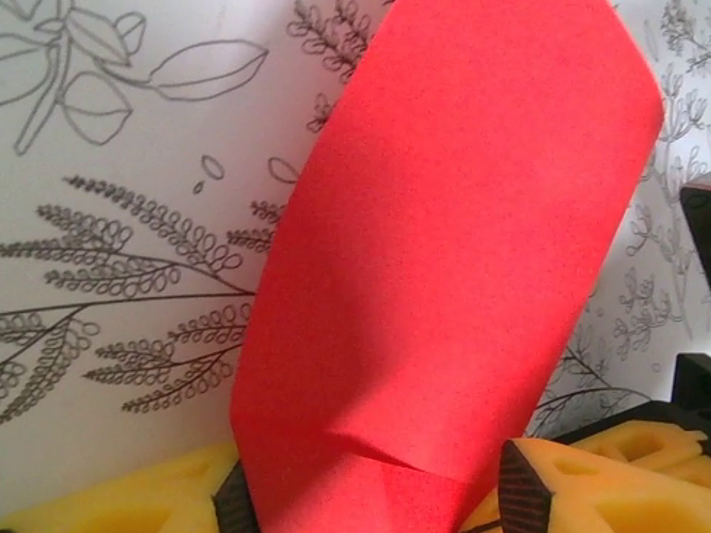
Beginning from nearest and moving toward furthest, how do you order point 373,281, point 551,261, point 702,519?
point 702,519, point 373,281, point 551,261

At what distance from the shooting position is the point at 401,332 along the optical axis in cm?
10.8

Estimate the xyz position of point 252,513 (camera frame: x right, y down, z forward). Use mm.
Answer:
(-16, 38, 88)

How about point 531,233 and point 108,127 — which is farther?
point 531,233

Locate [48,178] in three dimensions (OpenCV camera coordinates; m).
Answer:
(-0.043, -0.012, 0.079)

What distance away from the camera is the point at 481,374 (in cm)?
12.2

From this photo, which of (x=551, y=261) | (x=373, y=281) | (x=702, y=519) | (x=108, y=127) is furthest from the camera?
(x=551, y=261)

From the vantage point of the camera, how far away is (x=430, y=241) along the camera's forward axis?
0.353ft

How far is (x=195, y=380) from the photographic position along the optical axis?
0.096 m

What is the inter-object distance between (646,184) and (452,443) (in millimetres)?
113

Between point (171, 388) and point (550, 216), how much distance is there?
8.5 cm

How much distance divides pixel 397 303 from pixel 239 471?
0.137 ft

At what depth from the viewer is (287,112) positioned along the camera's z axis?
0.100 metres

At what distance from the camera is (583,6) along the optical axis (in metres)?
0.114

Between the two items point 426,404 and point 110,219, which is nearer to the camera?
point 110,219

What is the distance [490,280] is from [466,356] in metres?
0.017

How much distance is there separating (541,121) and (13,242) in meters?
0.097

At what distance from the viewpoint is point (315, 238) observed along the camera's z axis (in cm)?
9.7

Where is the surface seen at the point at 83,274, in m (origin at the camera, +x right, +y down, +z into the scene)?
(-0.040, 0.001, 0.084)

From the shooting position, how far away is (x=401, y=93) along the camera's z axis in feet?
0.332

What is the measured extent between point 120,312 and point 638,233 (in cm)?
15.9

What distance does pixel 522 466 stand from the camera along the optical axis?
79mm

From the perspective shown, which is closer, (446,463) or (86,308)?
(86,308)
